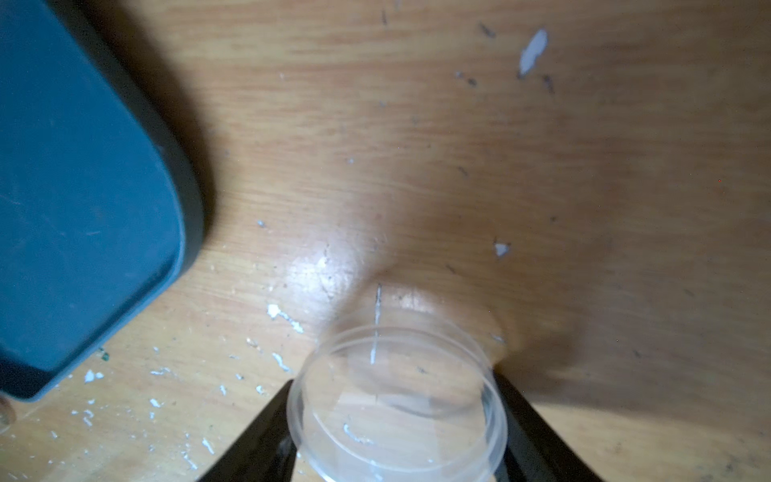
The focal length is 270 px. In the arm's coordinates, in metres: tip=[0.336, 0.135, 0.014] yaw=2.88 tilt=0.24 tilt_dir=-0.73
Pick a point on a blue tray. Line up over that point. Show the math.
Blue tray: pixel (103, 211)
Where the gripper would land: (393, 383)
Offset right in the image ≈ -0.114 m
Offset up in the image ≈ 0.052 m
Image right, in the arm's axes = (cos(yaw), sin(yaw)) = (cos(2.88), sin(2.88)) = (-0.966, 0.259)
Image up, in the arm's axes = (-sin(yaw), cos(yaw)) = (-0.259, -0.966)
Move = offset right * image right + offset up * image up = -0.114 * (-0.966, 0.259) + 0.052 * (-0.259, -0.966) = (0.097, -0.080) m
New position = tip + move = (0.336, 0.135) + (0.097, -0.080) = (0.433, 0.055) m
Length of the move = sqrt(0.097^2 + (-0.080)^2) = 0.126 m
Lined up already (within 0.02 m)? 0.126 >= 0.02, so no
